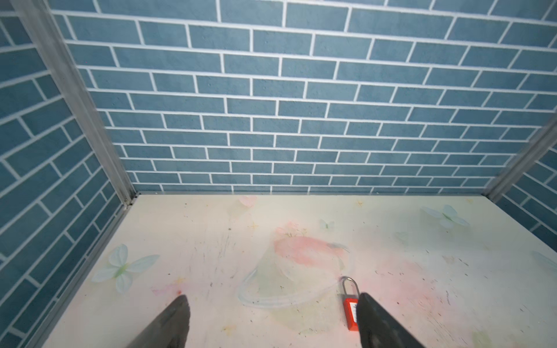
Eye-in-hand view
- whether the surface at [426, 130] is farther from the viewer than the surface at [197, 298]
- Yes
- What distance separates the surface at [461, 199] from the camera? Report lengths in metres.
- Approx. 0.638 metres
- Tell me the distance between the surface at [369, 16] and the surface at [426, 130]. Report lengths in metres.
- Approx. 0.325 metres
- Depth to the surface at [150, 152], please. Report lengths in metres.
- Approx. 0.539 metres
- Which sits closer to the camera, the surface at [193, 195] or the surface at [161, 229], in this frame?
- The surface at [161, 229]
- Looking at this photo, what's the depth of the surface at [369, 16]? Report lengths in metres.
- Approx. 0.384 metres
